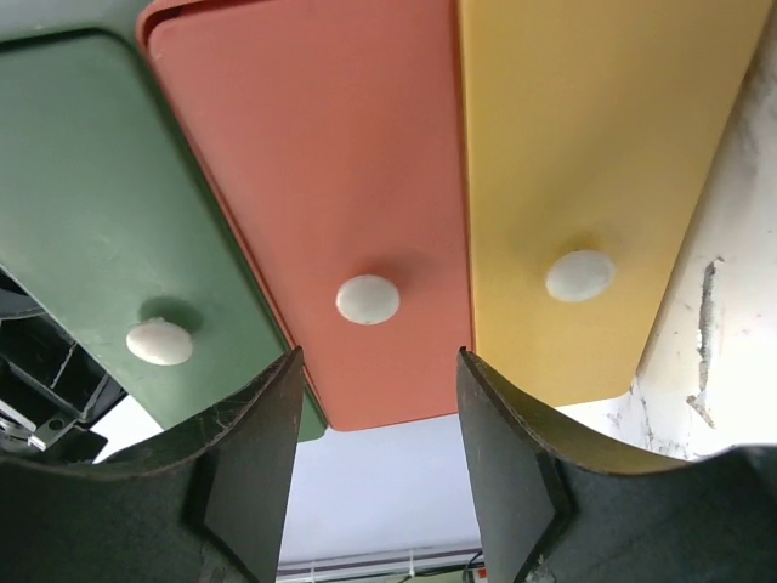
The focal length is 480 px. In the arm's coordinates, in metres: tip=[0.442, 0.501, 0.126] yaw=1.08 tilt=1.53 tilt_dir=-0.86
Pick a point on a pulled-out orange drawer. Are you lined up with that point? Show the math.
Pulled-out orange drawer: at (317, 106)
Where the gripper would land if it went straight down: (736, 320)
Offset right in the image ≈ -0.075 m
Offset up in the image ≈ -0.004 m
Image right, in the arm's axes = (cos(yaw), sin(yaw)) = (cos(1.08), sin(1.08)) = (0.471, 0.882)
Image up, in the arm's axes = (-sin(yaw), cos(yaw)) = (-0.882, 0.471)
Move = offset right * image right + offset up * image up = -0.075 * (0.471, 0.882) + (-0.004) * (-0.882, 0.471) = (-0.032, -0.068) m
New position = tip + move = (0.442, 0.501) + (-0.032, -0.068) = (0.410, 0.433) m
Distance to move = sqrt((-0.032)^2 + (-0.068)^2) = 0.075 m
Lined up (within 0.02 m)? 0.075 >= 0.02, so no
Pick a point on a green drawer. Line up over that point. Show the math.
Green drawer: at (117, 239)
Where the gripper would land if it went straight down: (736, 320)
Offset right in the image ≈ -0.046 m
Offset up in the image ≈ -0.010 m, after correcting for the viewing angle (in raw pixels, the point is above the landing spot)
Image right, in the arm's axes = (cos(yaw), sin(yaw)) = (cos(1.08), sin(1.08)) = (0.471, 0.882)
Image up, in the arm's axes = (-sin(yaw), cos(yaw)) = (-0.882, 0.471)
Move = offset right * image right + offset up * image up = -0.046 * (0.471, 0.882) + (-0.010) * (-0.882, 0.471) = (-0.013, -0.045) m
New position = tip + move = (0.442, 0.501) + (-0.013, -0.045) = (0.429, 0.456) m
Distance to move = sqrt((-0.013)^2 + (-0.045)^2) = 0.047 m
Lined up before the move (within 0.02 m)? 0.047 >= 0.02, so no
